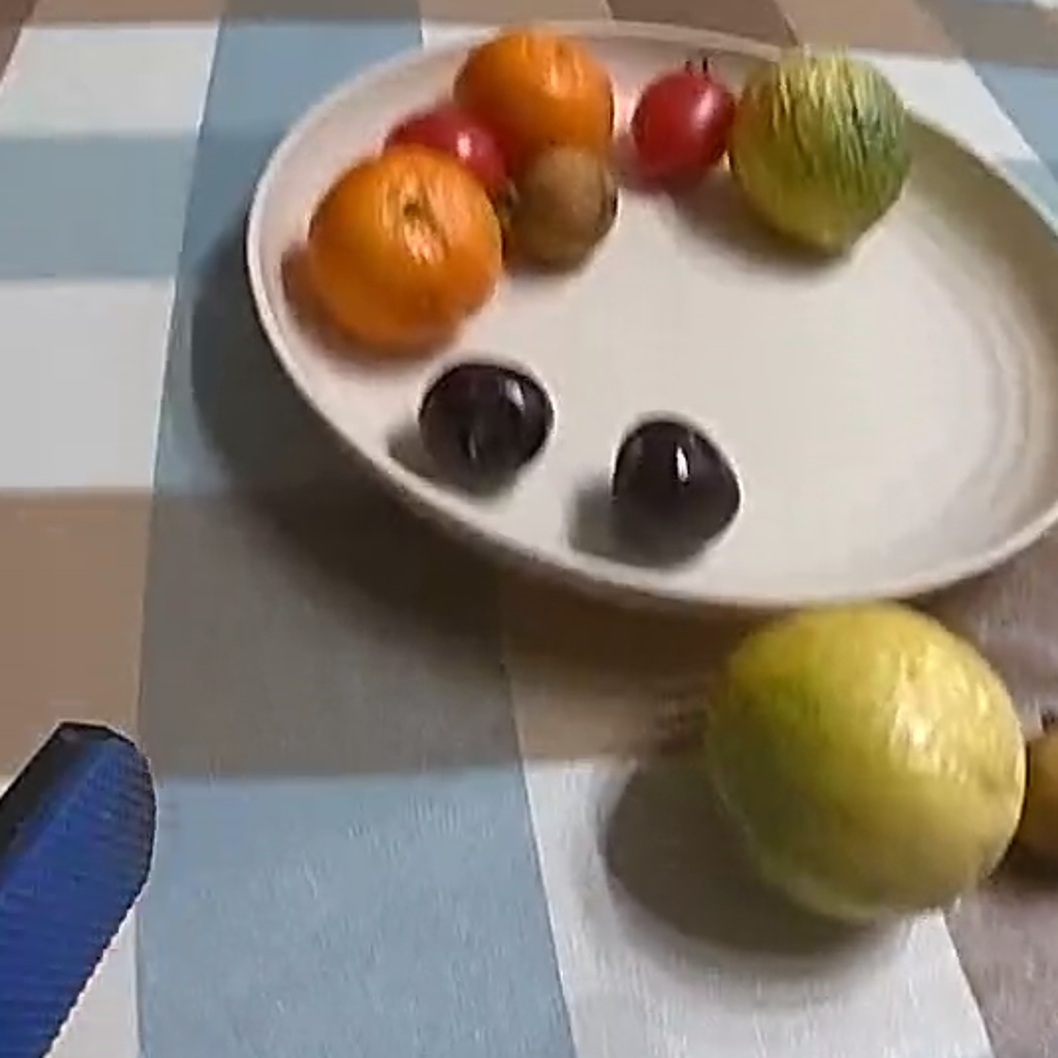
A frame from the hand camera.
Input: What horizontal direction, left or right, takes the round cream plate located at (904, 399) to the orange located at (409, 236) in this picture?
Output: Left.
Input: Which direction, right or left, gets the round cream plate located at (904, 399) over to the red tomato located at (684, 111)?
Output: Left.
Input: Is the orange located at (409, 236) too wide to go between the gripper's fingers at their full opening of 9cm?
Output: No.
